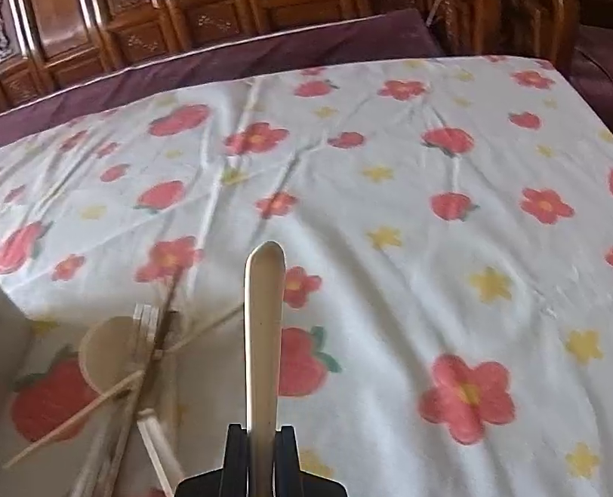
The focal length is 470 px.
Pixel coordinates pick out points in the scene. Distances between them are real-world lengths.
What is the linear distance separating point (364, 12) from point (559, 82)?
72.9 centimetres

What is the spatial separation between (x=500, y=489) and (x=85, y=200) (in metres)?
0.461

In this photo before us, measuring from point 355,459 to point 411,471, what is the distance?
3.0 cm

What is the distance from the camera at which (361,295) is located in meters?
0.300

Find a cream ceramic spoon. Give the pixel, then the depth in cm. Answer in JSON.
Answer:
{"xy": [263, 332], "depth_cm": 12.3}

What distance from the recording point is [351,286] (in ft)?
1.011

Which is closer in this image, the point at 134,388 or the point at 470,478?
the point at 470,478

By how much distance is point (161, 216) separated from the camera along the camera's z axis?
408mm

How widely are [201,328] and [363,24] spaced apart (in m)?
0.964

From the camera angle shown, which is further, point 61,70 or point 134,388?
point 61,70

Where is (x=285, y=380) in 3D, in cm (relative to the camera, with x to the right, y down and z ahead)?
(-1.2, 7.7, 26.3)

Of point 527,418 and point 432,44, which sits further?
point 432,44

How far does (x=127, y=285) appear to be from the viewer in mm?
348

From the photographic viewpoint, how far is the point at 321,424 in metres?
0.239

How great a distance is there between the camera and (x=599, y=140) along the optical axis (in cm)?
39.6

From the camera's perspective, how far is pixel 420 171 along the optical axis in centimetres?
38.9

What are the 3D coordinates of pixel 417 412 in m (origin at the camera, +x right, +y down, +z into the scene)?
(0.061, 0.086, 0.234)

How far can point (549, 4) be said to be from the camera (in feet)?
1.978
